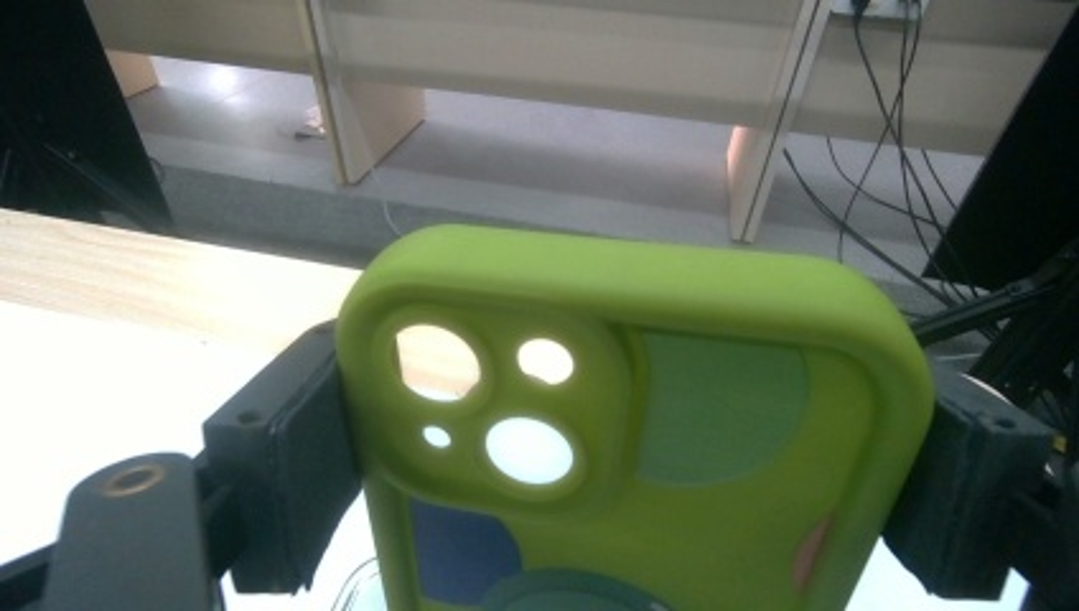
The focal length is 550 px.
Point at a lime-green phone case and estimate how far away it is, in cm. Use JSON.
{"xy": [657, 469], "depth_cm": 7.8}
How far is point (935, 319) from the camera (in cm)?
103.5
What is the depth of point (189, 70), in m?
2.402
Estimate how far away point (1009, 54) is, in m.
1.119
